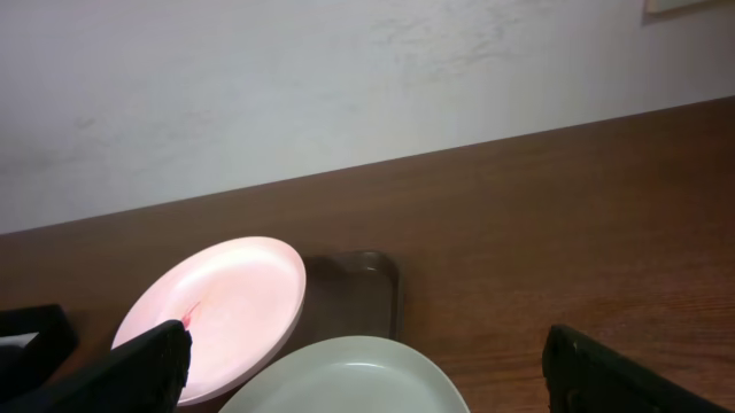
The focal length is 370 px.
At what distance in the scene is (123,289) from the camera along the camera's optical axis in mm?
466

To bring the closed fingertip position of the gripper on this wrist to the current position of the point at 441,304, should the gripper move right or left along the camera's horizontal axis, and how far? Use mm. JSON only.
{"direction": "right", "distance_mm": 69}

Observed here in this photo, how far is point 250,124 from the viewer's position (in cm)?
61.7

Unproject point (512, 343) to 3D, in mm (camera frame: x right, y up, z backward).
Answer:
(112, -104, -279)

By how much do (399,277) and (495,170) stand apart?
0.246m

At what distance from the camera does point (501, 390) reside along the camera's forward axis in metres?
0.250

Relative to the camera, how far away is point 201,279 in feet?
1.371

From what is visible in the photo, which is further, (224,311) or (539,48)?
(539,48)

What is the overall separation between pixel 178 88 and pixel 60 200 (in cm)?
36.0

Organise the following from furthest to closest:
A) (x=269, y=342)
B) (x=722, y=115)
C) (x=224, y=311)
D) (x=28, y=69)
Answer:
(x=28, y=69) → (x=722, y=115) → (x=224, y=311) → (x=269, y=342)

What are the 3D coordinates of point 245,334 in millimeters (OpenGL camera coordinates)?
(-111, -121, -346)

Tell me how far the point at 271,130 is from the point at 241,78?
0.091 meters

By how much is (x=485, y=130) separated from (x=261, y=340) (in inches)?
17.99

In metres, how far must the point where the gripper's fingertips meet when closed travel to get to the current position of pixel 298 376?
0.226

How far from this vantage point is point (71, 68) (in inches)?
23.21

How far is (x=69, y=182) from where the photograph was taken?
0.695 metres

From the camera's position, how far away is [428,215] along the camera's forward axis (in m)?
0.457

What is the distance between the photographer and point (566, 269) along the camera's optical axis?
33.1 centimetres

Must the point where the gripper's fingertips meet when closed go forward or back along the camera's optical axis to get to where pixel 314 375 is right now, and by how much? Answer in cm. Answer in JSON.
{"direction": "forward", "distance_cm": 19.6}

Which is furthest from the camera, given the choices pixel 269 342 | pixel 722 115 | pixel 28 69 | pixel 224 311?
pixel 28 69

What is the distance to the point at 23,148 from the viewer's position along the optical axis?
2.182ft

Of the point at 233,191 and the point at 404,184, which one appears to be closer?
the point at 404,184

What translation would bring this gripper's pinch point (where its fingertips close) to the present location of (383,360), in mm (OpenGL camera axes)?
(15, -84, -188)

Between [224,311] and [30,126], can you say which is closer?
[224,311]

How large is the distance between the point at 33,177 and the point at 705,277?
98.2 cm

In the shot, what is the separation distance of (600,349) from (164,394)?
9.5 cm

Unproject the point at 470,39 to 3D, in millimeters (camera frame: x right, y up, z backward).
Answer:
(153, 239, -534)
